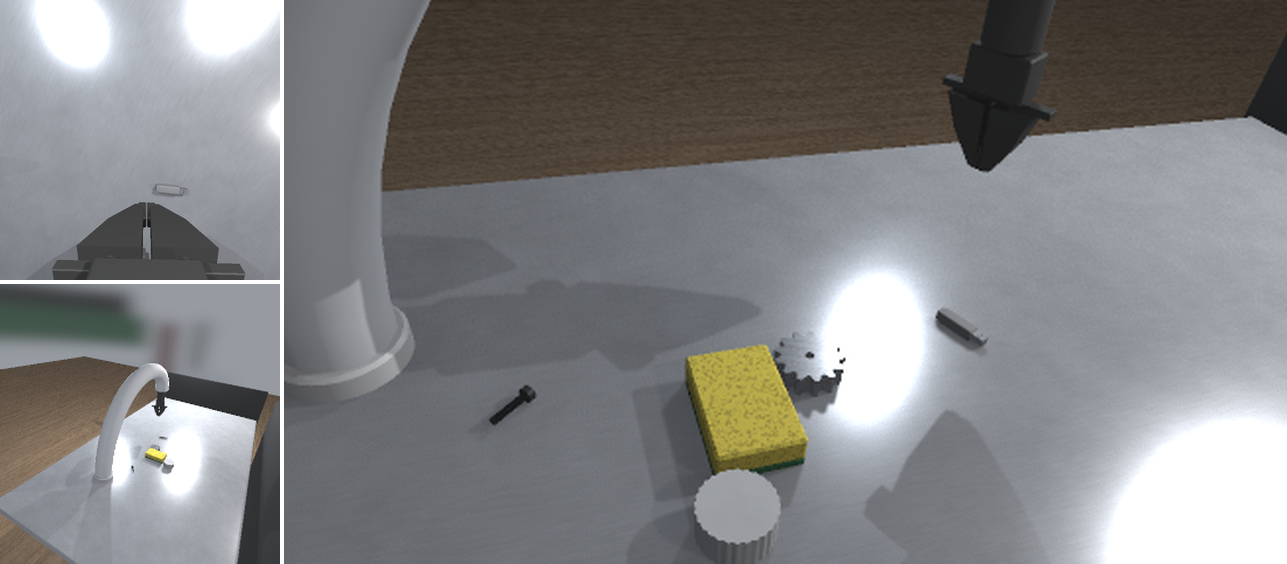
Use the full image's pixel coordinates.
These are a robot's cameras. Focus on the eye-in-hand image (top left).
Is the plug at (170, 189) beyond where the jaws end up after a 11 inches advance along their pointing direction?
no
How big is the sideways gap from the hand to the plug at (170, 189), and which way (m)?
0.036 metres to the right
